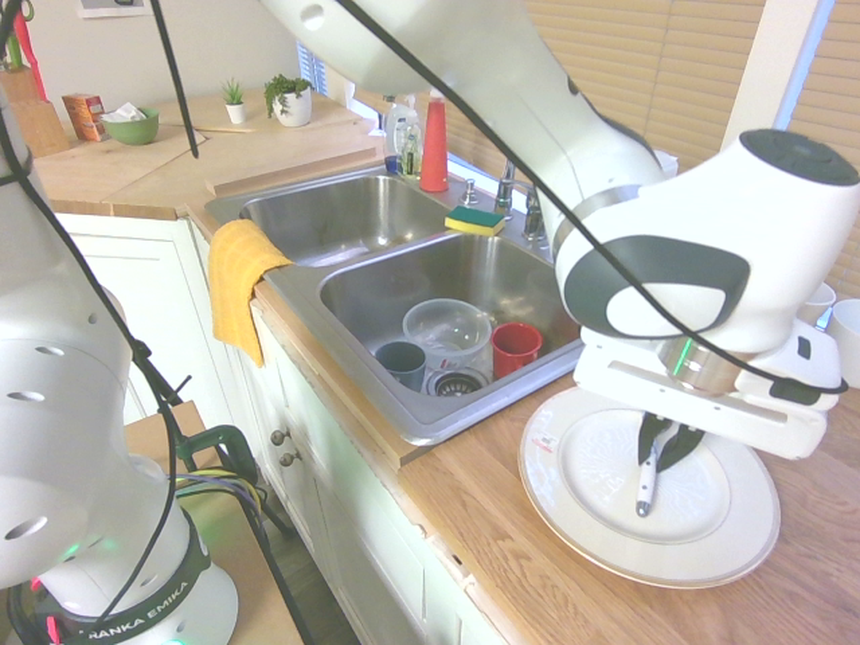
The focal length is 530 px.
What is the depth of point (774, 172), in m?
0.291
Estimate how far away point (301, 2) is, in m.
0.219
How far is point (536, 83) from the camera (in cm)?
35.0
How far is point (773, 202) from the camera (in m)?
0.295
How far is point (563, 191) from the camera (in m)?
0.376
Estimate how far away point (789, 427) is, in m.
0.416
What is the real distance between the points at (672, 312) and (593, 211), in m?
0.080
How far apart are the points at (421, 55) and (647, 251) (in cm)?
16.8
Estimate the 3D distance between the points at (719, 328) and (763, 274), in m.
0.052
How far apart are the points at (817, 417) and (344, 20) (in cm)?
41.4
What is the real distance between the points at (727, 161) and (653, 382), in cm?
20.7
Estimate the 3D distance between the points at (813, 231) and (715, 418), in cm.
19.9
